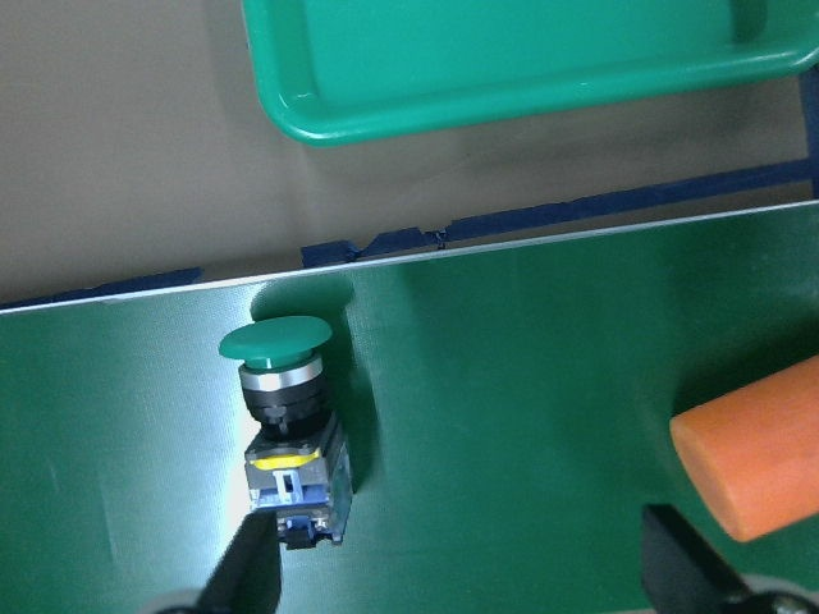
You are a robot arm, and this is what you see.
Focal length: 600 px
Prompt: Need to know how long the green button near (279,342) is before moving on.
A) 3.9 cm B) 6.1 cm
Response: A

Prompt: Could you estimate how far the green button near (279,342) is from the camera?
A) 10.1 cm B) 41.8 cm C) 20.5 cm
Response: C

